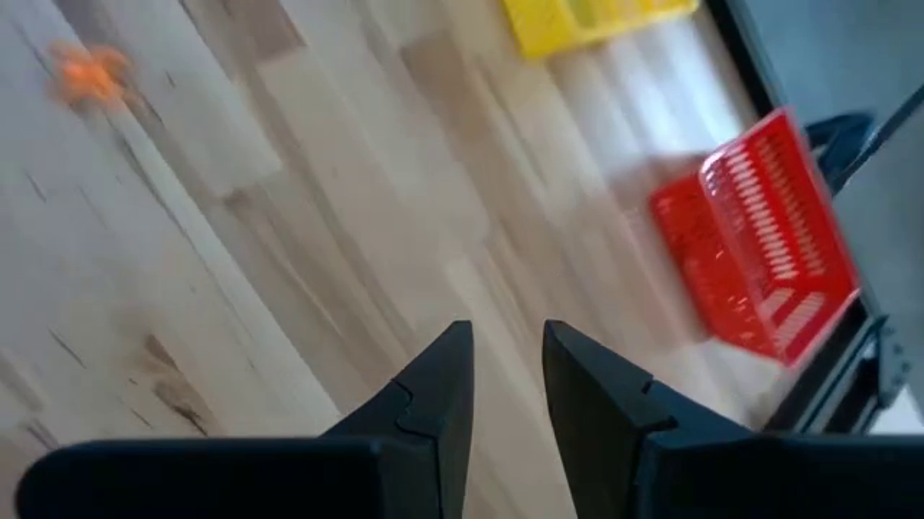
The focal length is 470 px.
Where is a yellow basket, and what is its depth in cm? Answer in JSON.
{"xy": [556, 23], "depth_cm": 26.0}
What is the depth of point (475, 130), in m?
0.282
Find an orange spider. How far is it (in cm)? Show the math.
Pixel: (91, 69)
Opposite edges: (91, 99), (93, 47)
Apparent size = √((93 - 91)² + (99 - 47)²) = 52 px
True size ≈ 2.3 cm
Distance = focal length × true size / apparent size = 470 × 2.3 / 52 = 20.8 cm
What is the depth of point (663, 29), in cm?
36.2
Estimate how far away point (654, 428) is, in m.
0.061
